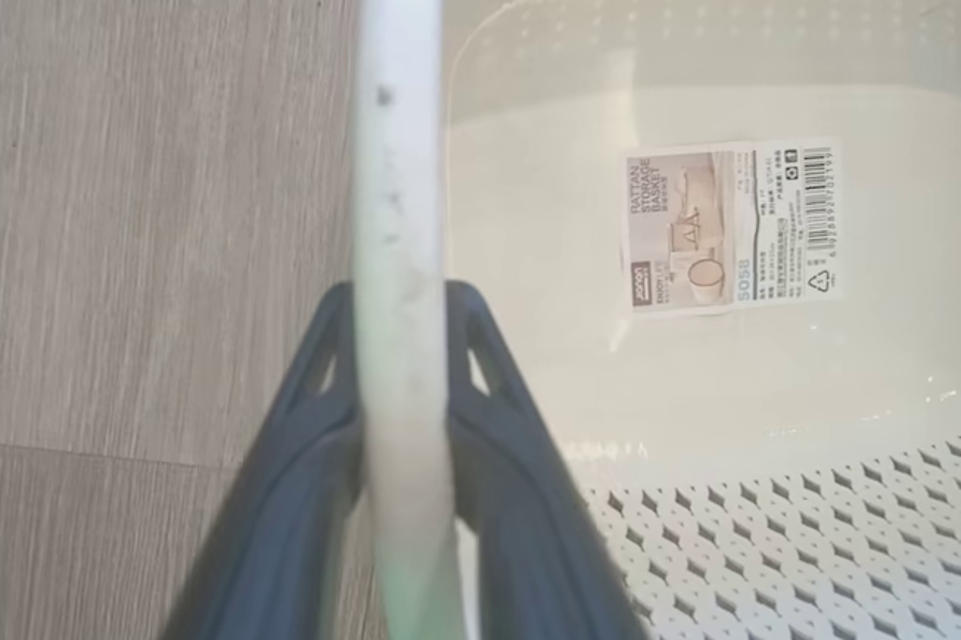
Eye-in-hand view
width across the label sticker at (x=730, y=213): 8.5 centimetres.
